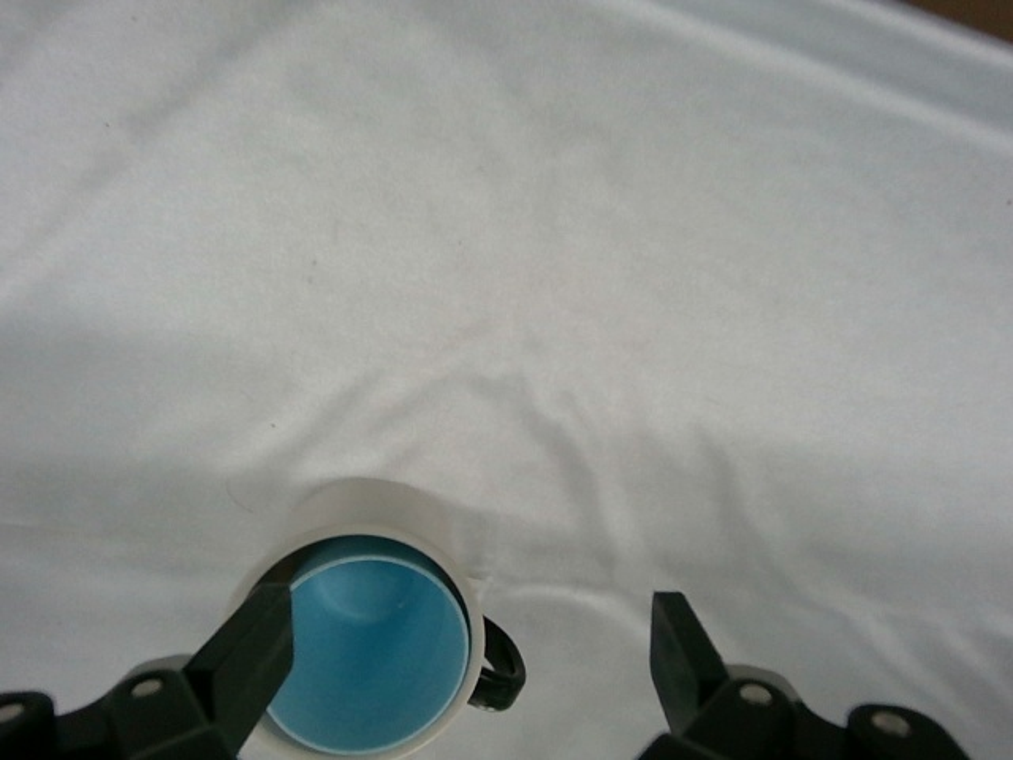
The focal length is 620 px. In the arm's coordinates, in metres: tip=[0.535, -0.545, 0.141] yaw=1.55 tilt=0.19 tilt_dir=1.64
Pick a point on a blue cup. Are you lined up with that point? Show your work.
Blue cup: at (382, 634)
Spot straight below the gripper: (437, 493)
Gap right in the image: about -0.028 m
Gap up in the image: about -0.060 m
Image right, in the arm's axes = (cos(yaw), sin(yaw)) = (cos(1.55), sin(1.55)) = (0.021, 1.000)
Image up, in the arm's axes = (-sin(yaw), cos(yaw)) = (-1.000, 0.021)
Move = gap right * image right + gap up * image up = -0.028 * (0.021, 1.000) + (-0.060) * (-1.000, 0.021) = (0.059, -0.029) m
New position = tip + move = (0.535, -0.545) + (0.059, -0.029) = (0.594, -0.574) m
Distance to move = sqrt(0.059^2 + (-0.029)^2) = 0.066 m
Lined up (within 0.02 m)? 0.066 >= 0.02, so no
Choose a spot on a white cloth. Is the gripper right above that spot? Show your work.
White cloth: at (638, 277)
Spot straight below the gripper: (437, 493)
Gap right in the image: about 0.105 m
Gap up in the image: about 0.106 m
Image right, in the arm's axes = (cos(yaw), sin(yaw)) = (cos(1.55), sin(1.55)) = (0.021, 1.000)
Image up, in the arm's axes = (-sin(yaw), cos(yaw)) = (-1.000, 0.021)
Move = gap right * image right + gap up * image up = 0.105 * (0.021, 1.000) + 0.106 * (-1.000, 0.021) = (-0.104, 0.107) m
New position = tip + move = (0.535, -0.545) + (-0.104, 0.107) = (0.431, -0.438) m
Distance to move = sqrt((-0.104)^2 + 0.107^2) = 0.149 m
Lined up (within 0.02 m)? 0.149 >= 0.02, so no
